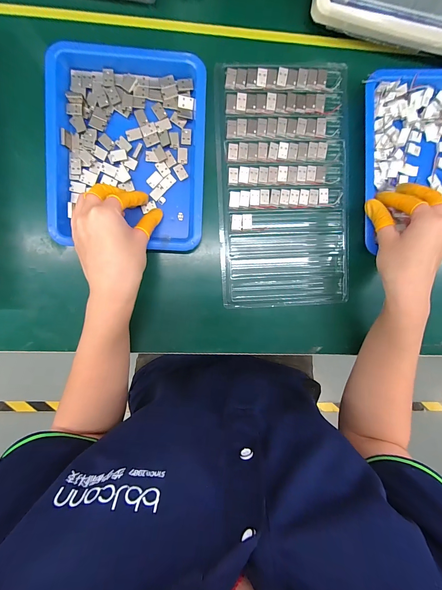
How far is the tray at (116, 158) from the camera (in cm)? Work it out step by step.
Edge pixels: (151, 50), (151, 250)
True size ≈ 23.2 cm
Size in the image = 250 − 50 = 200 px
Focal length ≈ 260 px
Distance from the camera = focal length × true size ÷ size in the image = 260 × 23.2 ÷ 200 = 30.2 cm
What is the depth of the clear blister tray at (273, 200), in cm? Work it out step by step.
Edge pixels: (280, 65), (283, 306)
True size ≈ 30.2 cm
Size in the image = √((283 − 280)² + (306 − 65)²) = 241 px
Distance from the camera = focal length × true size ÷ size in the image = 260 × 30.2 ÷ 241 = 32.6 cm
